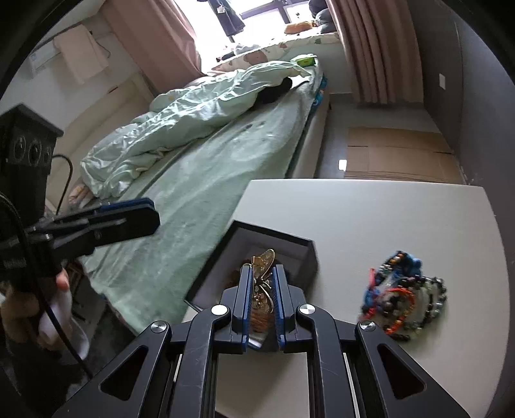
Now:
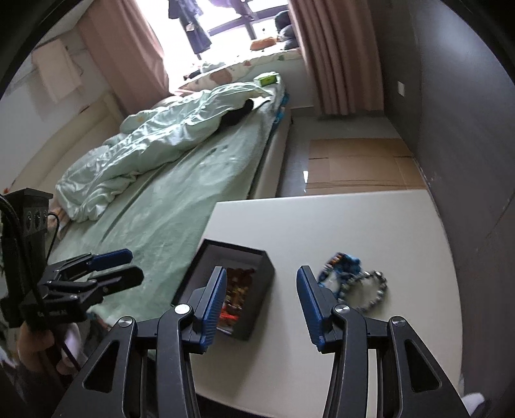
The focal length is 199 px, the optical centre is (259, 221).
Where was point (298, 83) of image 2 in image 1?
[336, 68]
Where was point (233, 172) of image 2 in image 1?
[270, 148]
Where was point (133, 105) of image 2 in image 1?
[163, 85]
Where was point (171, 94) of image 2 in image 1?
[204, 74]
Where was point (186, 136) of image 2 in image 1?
[219, 111]
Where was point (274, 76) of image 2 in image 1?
[312, 58]
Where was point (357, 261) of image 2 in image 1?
[418, 263]
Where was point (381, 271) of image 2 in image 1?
[441, 278]
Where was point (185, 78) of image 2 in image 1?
[218, 60]
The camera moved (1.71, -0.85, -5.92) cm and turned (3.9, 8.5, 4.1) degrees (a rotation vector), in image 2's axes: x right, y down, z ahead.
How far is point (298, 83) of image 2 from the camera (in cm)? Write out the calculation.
Match in image 1: (336, 68)
Lens distortion: too large to triangulate
Estimated depth ≈ 133.1 cm
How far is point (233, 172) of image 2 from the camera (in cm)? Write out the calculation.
Match in image 1: (270, 148)
Lens distortion: small
Without the rotation = (270, 148) rotated by (-3.9, -8.5, -4.1) degrees = (236, 163)
Shift in y = 163 - 172 = -9 px, too small to triangulate
Estimated depth ≈ 52.9 cm
